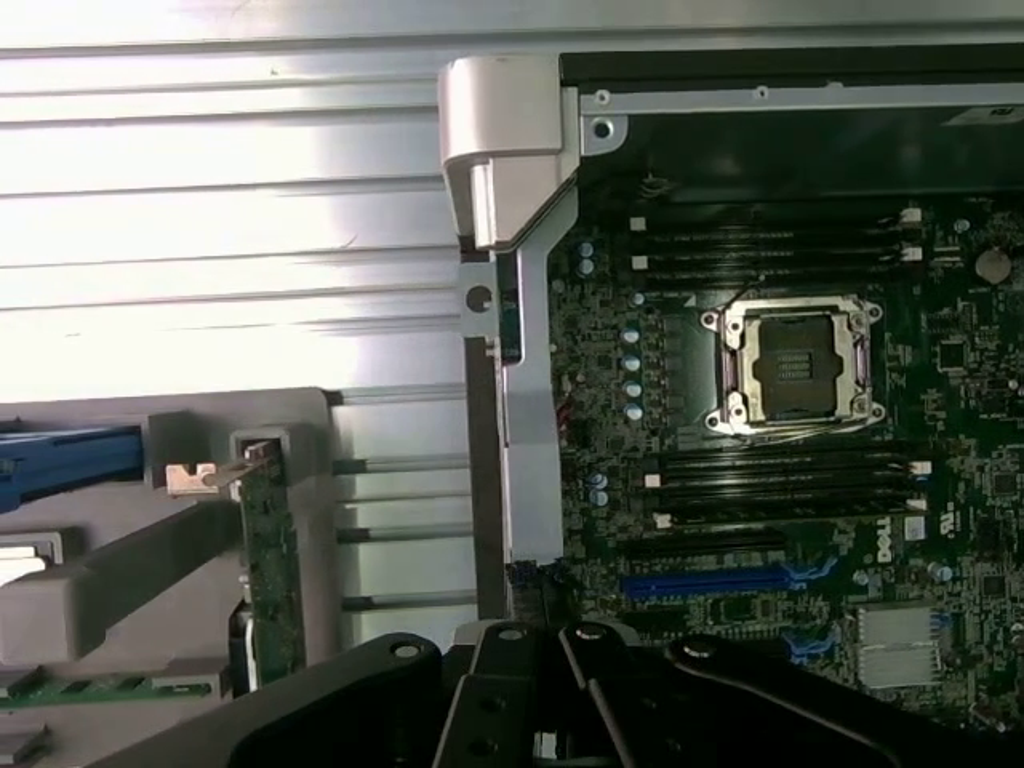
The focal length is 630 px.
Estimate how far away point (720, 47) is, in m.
0.36
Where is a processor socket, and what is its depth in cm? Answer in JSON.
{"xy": [794, 356], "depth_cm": 34.5}
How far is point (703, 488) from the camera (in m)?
0.34
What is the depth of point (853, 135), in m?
0.23
